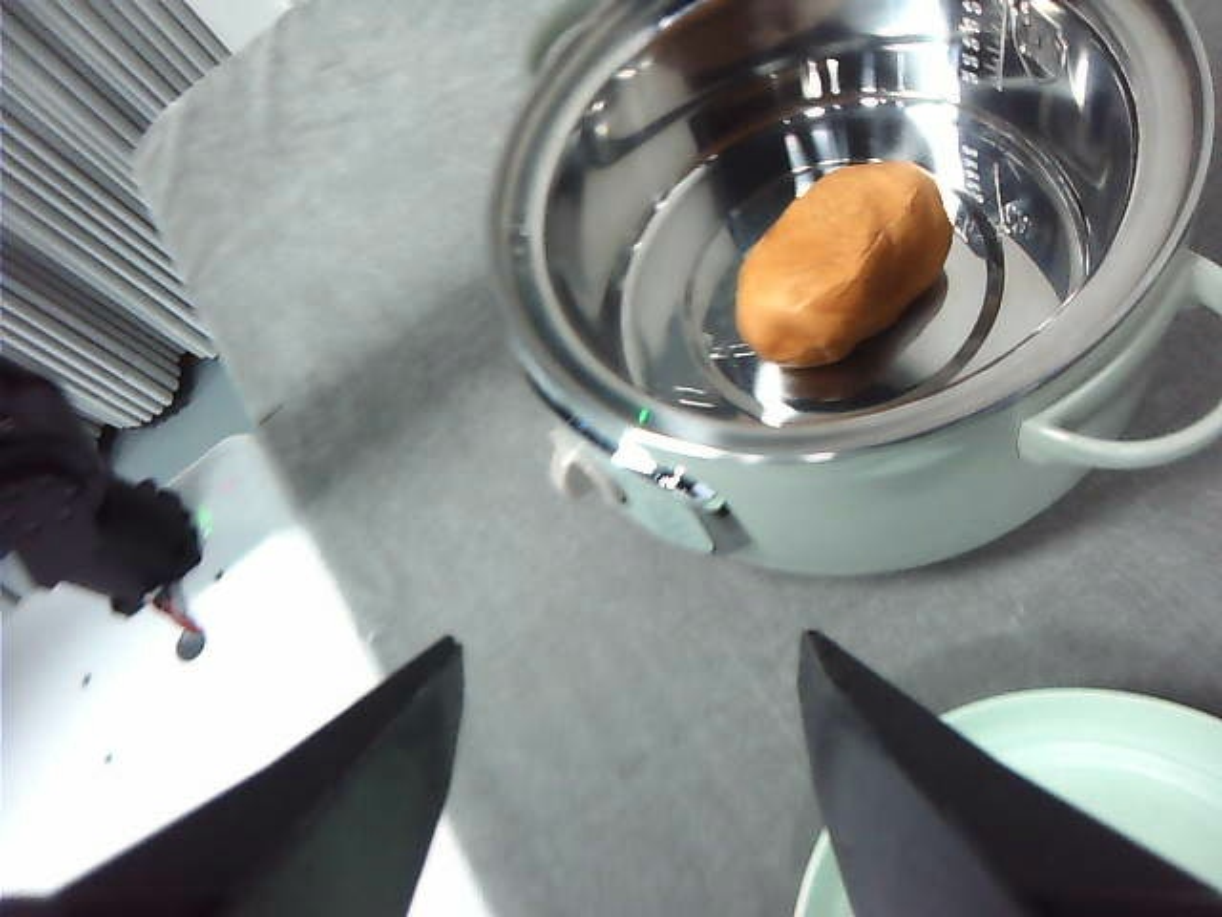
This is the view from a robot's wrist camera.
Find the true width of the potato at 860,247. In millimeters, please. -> Roughly 60 millimeters.
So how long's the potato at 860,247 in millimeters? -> Roughly 90 millimeters.
